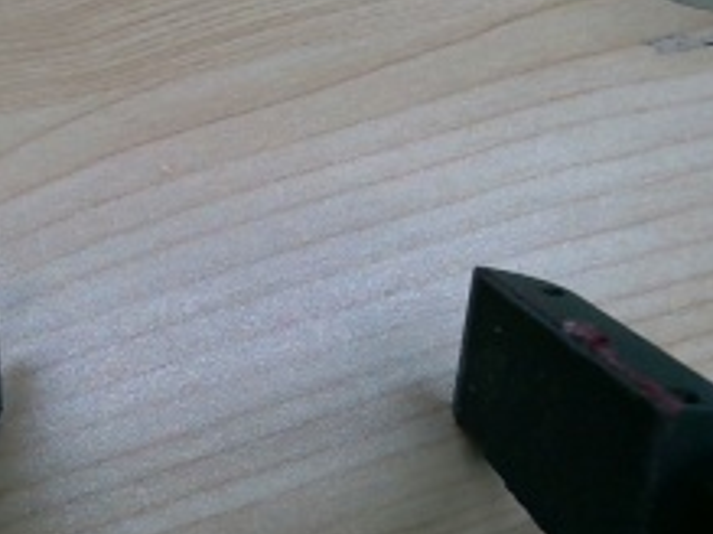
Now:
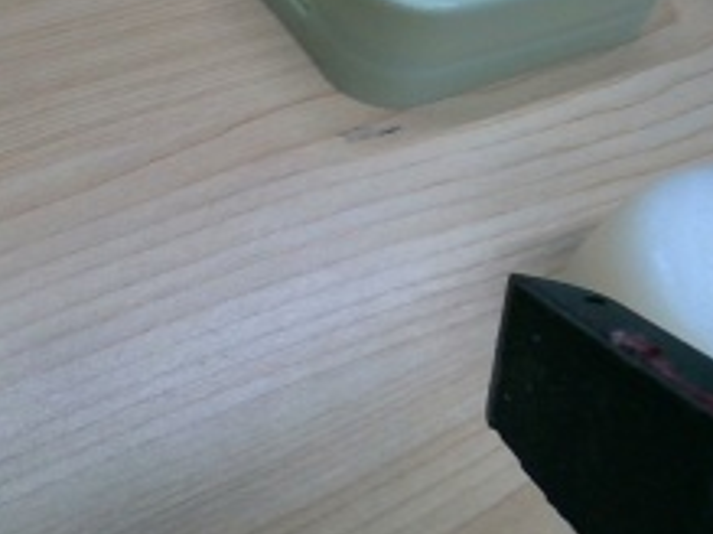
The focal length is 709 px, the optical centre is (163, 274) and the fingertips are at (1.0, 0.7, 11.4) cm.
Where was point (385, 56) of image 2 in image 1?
out of view
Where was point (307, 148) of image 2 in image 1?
[600, 59]
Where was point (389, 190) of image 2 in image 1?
out of view
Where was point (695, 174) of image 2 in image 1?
out of view
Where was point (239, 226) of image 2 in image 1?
[511, 159]
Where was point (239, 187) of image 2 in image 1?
[507, 106]
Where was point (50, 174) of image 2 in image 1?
[249, 73]
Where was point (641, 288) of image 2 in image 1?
out of view
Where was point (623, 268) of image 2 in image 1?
out of view
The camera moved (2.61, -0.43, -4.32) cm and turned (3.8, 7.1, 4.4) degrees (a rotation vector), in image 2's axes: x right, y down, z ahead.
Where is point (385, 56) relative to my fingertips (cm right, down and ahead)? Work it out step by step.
In image 1: out of view, so can't triangulate
Depth by eye ≈ 19.6 cm
Right of the camera = (x - centre x) · depth / focal length = (385 - 163) · 19.6 / 709 = 6.1 cm
Down from the camera = (y - centre y) · depth / focal length = (56 - 274) · 19.6 / 709 = -6.0 cm
From the fingertips = (right, down, depth) - fingertips = (6.1, -6.0, 19.6) - (1.0, 0.7, 11.4) = (5.1, -6.7, 8.2) cm
If I closed now, would that point be between the fingertips? no
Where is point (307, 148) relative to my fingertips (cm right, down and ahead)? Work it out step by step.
In image 1: (600, 59)
Lens distortion: small
With the camera's turn undone = (600, 59) rotated by (-3.8, -7.1, -4.4) degrees = (466, 94)
Parallax in x = 466 - 307 = 159 px
Pixels from centre = 466 - 163 = 303 px
Depth = (focal length · move right - pixels from centre · move ahead) / parallax = (709 · 2.61 - 303 · (-4.32)) / 159 = (1850.49 - (-1308.96)) / 159 = 3159.45 / 159 = 19.9 cm
Right of the camera = (x - centre x) · depth / focal length = (307 - 163) · 19.9 / 709 = 4.0 cm
Down from the camera = (y - centre y) · depth / focal length = (148 - 274) · 19.9 / 709 = -3.5 cm
From the fingertips = (right, down, depth) - fingertips = (4.0, -3.5, 19.9) - (1.0, 0.7, 11.4) = (3.0, -4.2, 8.5) cm
If I closed now, would that point be between the fingertips? no
